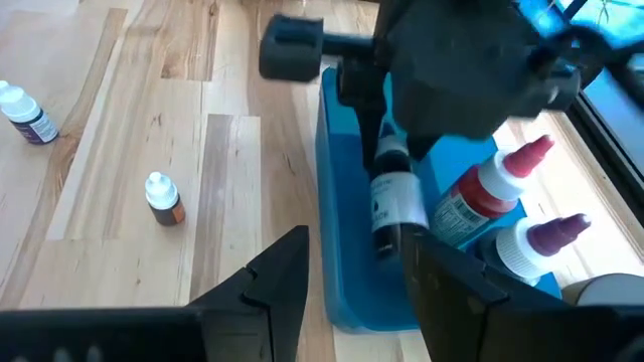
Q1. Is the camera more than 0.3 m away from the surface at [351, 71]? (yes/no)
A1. No.

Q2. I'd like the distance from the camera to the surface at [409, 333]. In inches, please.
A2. 8.4

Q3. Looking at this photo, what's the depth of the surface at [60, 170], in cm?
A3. 22.3

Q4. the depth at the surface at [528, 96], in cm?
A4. 13.0

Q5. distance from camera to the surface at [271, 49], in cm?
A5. 17.1

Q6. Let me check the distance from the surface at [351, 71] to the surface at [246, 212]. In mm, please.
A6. 123

